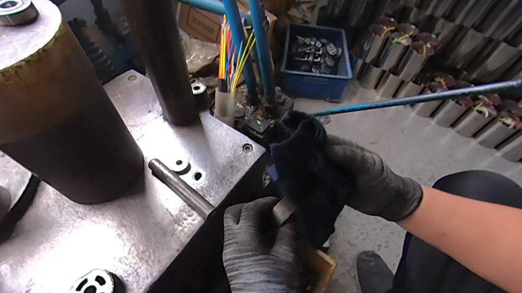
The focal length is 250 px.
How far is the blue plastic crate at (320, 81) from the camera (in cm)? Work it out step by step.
Opposite edges: (316, 25), (316, 99)
Actual size ≈ 35.9 cm
Apparent size = 99 − 25 = 74 px
Depth = focal length × actual size ÷ apparent size = 250 × 35.9 ÷ 74 = 121.3 cm
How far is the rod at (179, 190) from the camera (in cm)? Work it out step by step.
Opposite edges: (149, 161), (209, 213)
Actual size ≈ 13.1 cm
Apparent size = √((209 − 149)² + (213 − 161)²) = 79 px
Depth = focal length × actual size ÷ apparent size = 250 × 13.1 ÷ 79 = 41.5 cm
